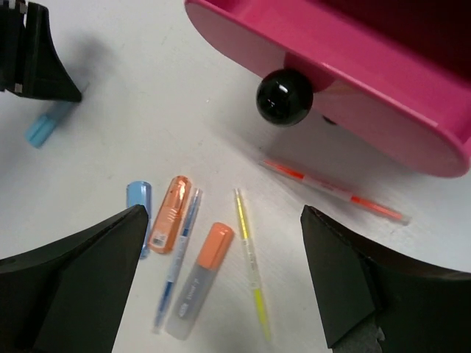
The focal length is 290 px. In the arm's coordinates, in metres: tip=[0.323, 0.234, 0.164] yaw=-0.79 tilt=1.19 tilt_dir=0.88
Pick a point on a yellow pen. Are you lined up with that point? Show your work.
Yellow pen: at (249, 254)
Where the gripper would land if it went straight down: (267, 239)
Gap right in the picture ≈ -0.018 m
Gap up in the picture ≈ -0.015 m
Picture right, in the arm's axes = (cos(yaw), sin(yaw)) = (cos(-0.79), sin(-0.79)) = (0.704, -0.710)
Picture up, in the arm's axes = (-sin(yaw), cos(yaw)) = (0.710, 0.704)
Move = gap right × picture right + gap up × picture up = -0.018 × (0.704, -0.710) + (-0.015) × (0.710, 0.704) = (-0.023, 0.002) m
Target = tip + move = (0.323, 0.234) + (-0.023, 0.002) = (0.300, 0.236) m
Distance to move = √((-0.023)² + 0.002²) = 0.023 m
Lined up (within 0.02 m)? 0.023 ≥ 0.02, so no
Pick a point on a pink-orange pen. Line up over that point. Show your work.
Pink-orange pen: at (330, 191)
Where the gripper would land if it went straight down: (267, 239)
Gap right in the picture ≈ 0.064 m
Gap up in the picture ≈ 0.043 m
Picture right, in the arm's axes = (cos(yaw), sin(yaw)) = (cos(-0.79), sin(-0.79)) = (0.704, -0.710)
Picture up, in the arm's axes = (-sin(yaw), cos(yaw)) = (0.710, 0.704)
Move = gap right × picture right + gap up × picture up = 0.064 × (0.704, -0.710) + 0.043 × (0.710, 0.704) = (0.076, -0.015) m
Target = tip + move = (0.323, 0.234) + (0.076, -0.015) = (0.399, 0.219) m
Distance to move = √(0.076² + (-0.015)²) = 0.077 m
Lined up before moving (within 0.02 m)? 0.077 ≥ 0.02, so no
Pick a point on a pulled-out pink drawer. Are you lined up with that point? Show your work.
Pulled-out pink drawer: at (353, 80)
Where the gripper would land if it went straight down: (267, 239)
Gap right in the picture ≈ 0.066 m
Gap up in the picture ≈ 0.050 m
Picture right, in the arm's axes = (cos(yaw), sin(yaw)) = (cos(-0.79), sin(-0.79)) = (0.704, -0.710)
Picture up, in the arm's axes = (-sin(yaw), cos(yaw)) = (0.710, 0.704)
Move = gap right × picture right + gap up × picture up = 0.066 × (0.704, -0.710) + 0.050 × (0.710, 0.704) = (0.082, -0.012) m
Target = tip + move = (0.323, 0.234) + (0.082, -0.012) = (0.405, 0.222) m
Distance to move = √(0.082² + (-0.012)²) = 0.083 m
Lined up (within 0.02 m)? 0.083 ≥ 0.02, so no
